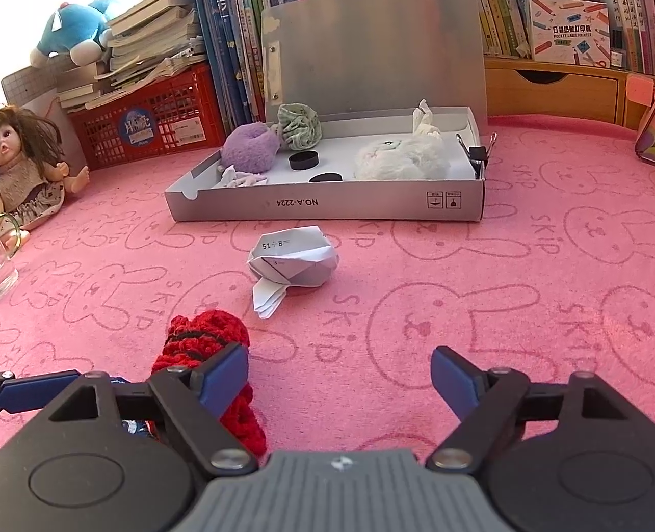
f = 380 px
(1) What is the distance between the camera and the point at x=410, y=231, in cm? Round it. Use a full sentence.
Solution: The z-distance from the camera to the point at x=410, y=231 is 29 cm.
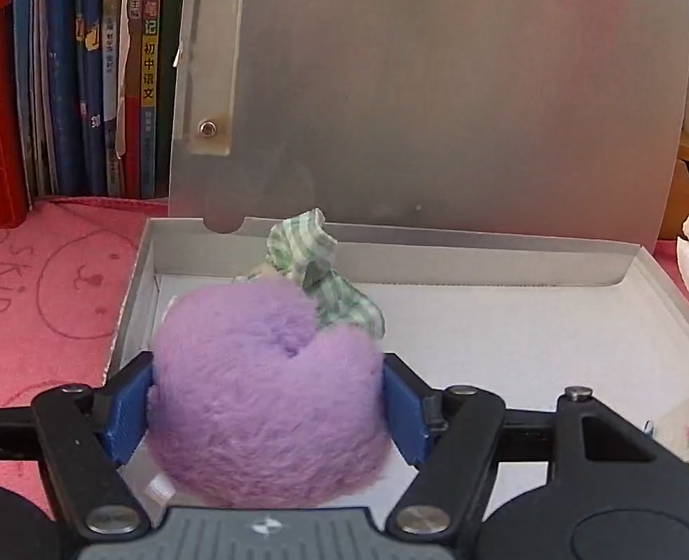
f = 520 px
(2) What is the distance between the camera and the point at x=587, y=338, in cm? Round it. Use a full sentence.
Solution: The z-distance from the camera to the point at x=587, y=338 is 27 cm.
